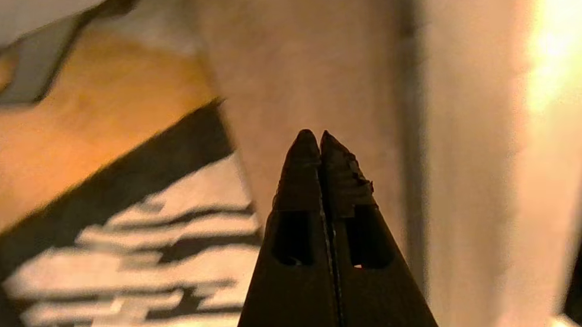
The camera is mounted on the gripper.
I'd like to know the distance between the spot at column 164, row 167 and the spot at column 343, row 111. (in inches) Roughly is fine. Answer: Approximately 12 in.
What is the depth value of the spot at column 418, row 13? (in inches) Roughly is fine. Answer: I'd estimate 20 in.
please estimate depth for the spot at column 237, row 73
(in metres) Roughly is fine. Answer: Maybe 0.55 m.
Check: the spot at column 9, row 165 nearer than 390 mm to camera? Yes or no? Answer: no
